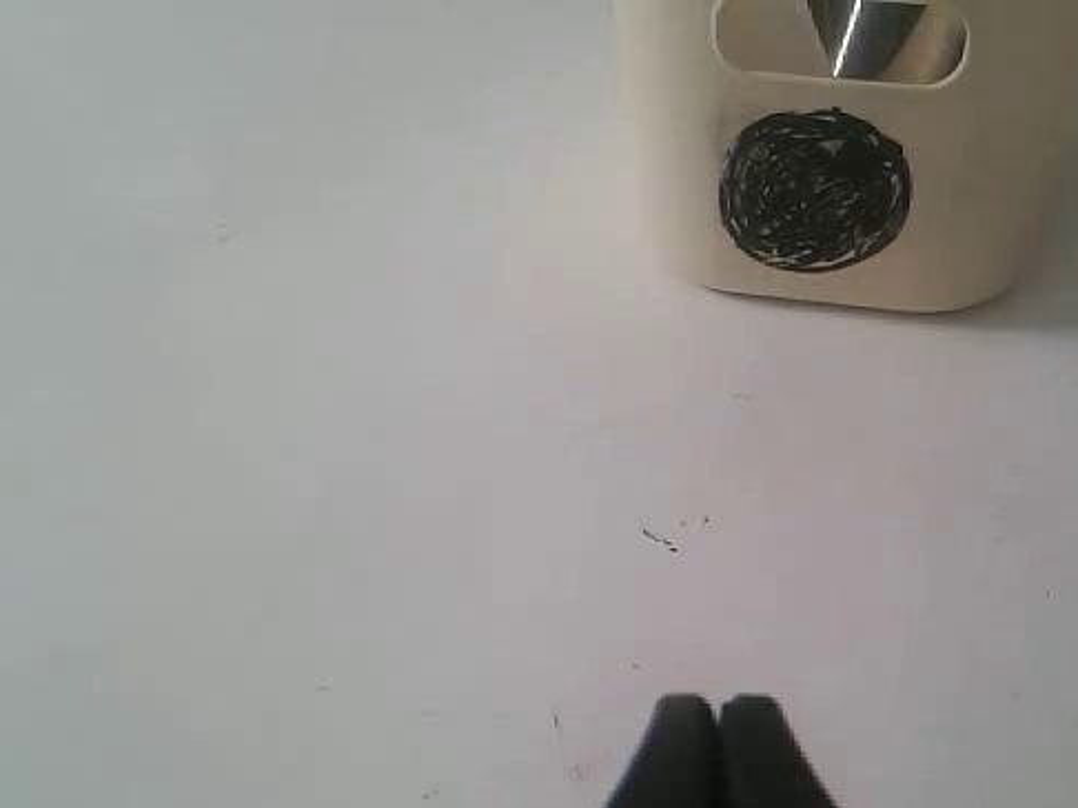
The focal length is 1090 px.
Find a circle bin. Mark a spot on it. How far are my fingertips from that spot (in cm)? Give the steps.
Where the fingertips would meet: pixel (716, 774), depth ≈ 12.0 cm
Circle bin: pixel (801, 178), depth ≈ 37.8 cm
Forward = object depth − fingertip depth = 37.8 − 12.0 = 25.8 cm
Right of the fingertips ≈ 3.3 cm
Down from the fingertips ≈ -13.7 cm
Distance = √(forward² + right² + down²) = √(25.8² + 3.3² + (-13.7)²) = 29.4 cm
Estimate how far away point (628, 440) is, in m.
0.369
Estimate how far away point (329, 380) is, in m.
0.391
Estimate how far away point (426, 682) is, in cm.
29.1
